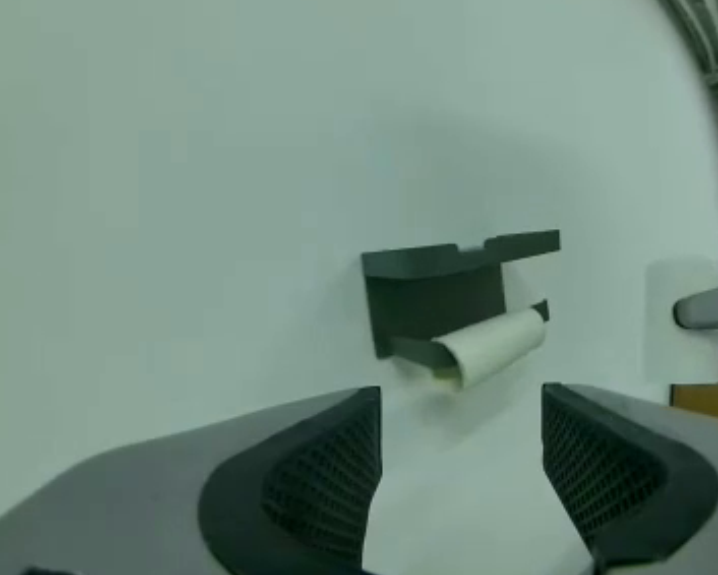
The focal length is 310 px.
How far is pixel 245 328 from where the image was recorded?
26.6cm

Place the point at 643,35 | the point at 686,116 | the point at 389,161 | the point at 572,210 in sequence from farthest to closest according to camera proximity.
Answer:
the point at 686,116
the point at 643,35
the point at 572,210
the point at 389,161

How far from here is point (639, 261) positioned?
50.5 centimetres

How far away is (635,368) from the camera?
518 mm

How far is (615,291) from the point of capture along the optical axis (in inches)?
18.20

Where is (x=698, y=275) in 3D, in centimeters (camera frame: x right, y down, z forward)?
(26.7, 0.2, 14.9)

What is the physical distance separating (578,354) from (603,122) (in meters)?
0.48

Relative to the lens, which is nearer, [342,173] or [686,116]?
[342,173]

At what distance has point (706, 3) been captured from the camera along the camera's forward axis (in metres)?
0.63

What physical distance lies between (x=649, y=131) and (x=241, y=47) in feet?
3.30

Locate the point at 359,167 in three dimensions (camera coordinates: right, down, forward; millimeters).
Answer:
(-4, -114, 286)

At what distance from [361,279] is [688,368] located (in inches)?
11.81

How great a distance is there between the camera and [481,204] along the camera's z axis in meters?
0.34

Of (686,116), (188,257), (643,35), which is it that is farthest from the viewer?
(686,116)

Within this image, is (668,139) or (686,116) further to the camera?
(686,116)

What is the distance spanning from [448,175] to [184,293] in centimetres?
27.8

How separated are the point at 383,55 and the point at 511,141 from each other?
0.20 m

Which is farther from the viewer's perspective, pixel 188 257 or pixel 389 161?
pixel 389 161

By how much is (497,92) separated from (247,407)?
0.46m

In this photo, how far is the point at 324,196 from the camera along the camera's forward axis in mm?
279

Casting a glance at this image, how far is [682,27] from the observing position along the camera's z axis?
0.95 m

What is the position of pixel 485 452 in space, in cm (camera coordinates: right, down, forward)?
(14.9, 22.1, 36.0)

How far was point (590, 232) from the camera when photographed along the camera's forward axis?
0.42 metres
